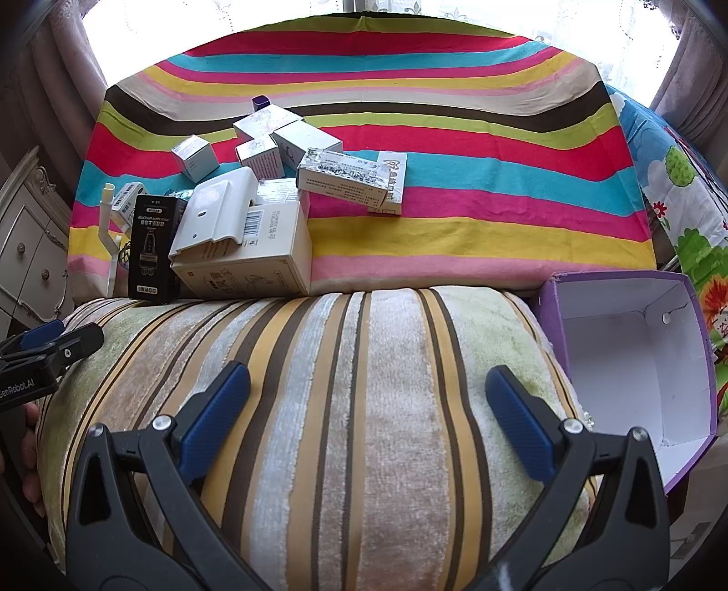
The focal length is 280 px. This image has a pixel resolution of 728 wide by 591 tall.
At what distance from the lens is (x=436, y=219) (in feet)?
0.801

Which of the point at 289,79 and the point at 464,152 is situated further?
the point at 289,79

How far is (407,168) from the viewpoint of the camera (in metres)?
0.282

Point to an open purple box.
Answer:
(637,359)

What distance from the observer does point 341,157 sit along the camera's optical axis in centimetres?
21.5

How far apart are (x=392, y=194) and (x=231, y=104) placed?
0.420 metres

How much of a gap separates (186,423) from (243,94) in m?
0.582

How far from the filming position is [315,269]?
0.219 m

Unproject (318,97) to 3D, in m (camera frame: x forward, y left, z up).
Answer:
(0.398, 0.085, 0.320)

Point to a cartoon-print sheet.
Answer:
(683, 182)

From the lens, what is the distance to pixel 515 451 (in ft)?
0.237

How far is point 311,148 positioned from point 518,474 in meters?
0.249

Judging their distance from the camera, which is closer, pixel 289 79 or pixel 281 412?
pixel 281 412

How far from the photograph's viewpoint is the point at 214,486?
63 millimetres

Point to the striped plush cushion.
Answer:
[364,409]

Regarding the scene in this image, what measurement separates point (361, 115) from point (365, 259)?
0.255m

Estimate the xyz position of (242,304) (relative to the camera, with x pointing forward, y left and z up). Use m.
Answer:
(0.174, 0.084, -0.013)

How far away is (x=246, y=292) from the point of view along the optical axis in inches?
7.77

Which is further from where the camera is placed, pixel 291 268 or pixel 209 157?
pixel 209 157

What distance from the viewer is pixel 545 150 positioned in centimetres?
31.3

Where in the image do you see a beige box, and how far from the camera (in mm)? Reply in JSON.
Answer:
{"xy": [248, 262], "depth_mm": 169}
